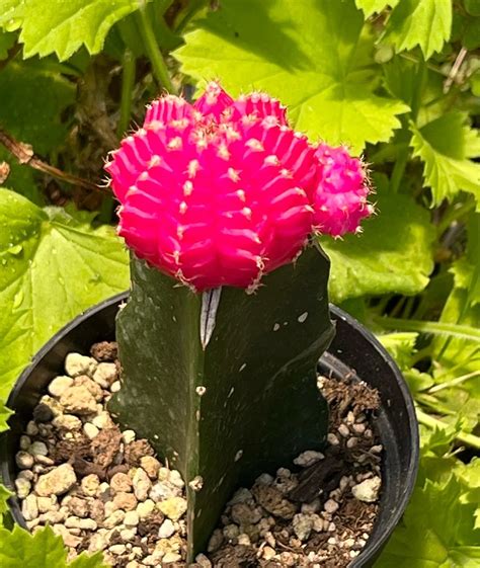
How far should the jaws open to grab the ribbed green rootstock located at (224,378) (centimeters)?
Somewhere near 4.7 cm.

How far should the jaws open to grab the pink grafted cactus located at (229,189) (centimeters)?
Somewhere near 4.6 cm.

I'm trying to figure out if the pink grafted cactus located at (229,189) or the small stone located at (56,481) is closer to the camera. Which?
The pink grafted cactus is closer to the camera.

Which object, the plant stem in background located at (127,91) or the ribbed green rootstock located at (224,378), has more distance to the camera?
Probably the plant stem in background.

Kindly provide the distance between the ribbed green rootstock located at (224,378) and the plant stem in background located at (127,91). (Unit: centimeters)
Estimated: 16.9 cm.

